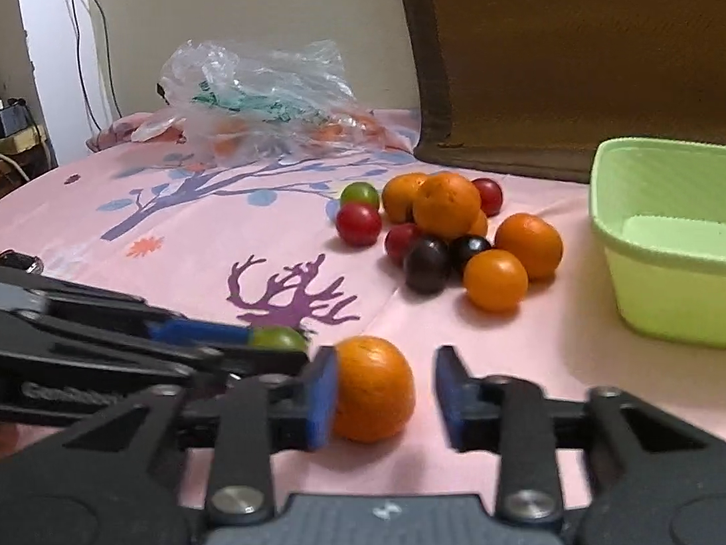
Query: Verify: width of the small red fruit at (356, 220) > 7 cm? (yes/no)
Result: no
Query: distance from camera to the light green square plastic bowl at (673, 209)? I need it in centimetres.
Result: 30
